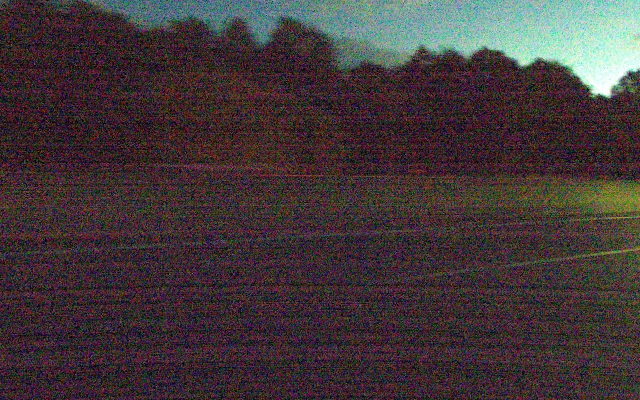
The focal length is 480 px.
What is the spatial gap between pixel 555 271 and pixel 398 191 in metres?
5.80

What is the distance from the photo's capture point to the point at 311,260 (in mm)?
7570

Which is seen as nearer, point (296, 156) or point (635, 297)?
point (635, 297)

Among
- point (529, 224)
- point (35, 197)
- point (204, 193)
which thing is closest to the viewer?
point (35, 197)

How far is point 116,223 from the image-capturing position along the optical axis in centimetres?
914

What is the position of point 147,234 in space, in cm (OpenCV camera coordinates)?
(-333, 63, 930)

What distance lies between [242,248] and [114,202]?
280 centimetres

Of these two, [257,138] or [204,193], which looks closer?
[204,193]

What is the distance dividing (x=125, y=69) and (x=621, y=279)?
6087 cm

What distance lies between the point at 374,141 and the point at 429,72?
1700cm

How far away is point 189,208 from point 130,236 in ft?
4.09

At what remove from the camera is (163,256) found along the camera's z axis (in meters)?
7.52

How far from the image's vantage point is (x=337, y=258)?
7716 mm

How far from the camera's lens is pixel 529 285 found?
635 cm

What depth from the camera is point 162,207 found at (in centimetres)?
960

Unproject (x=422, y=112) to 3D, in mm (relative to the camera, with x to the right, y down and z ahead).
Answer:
(15414, -12650, 71359)

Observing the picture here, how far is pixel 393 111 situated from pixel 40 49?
4156 cm

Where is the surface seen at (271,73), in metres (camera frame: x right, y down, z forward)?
(-5.98, -15.13, 58.75)

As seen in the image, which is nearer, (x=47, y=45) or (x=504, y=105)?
(x=47, y=45)

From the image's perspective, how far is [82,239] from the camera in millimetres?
8768

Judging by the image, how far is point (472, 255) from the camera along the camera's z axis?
8352 millimetres

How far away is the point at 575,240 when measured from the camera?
10.4m

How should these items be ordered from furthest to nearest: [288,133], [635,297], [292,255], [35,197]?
[288,133] → [35,197] → [292,255] → [635,297]
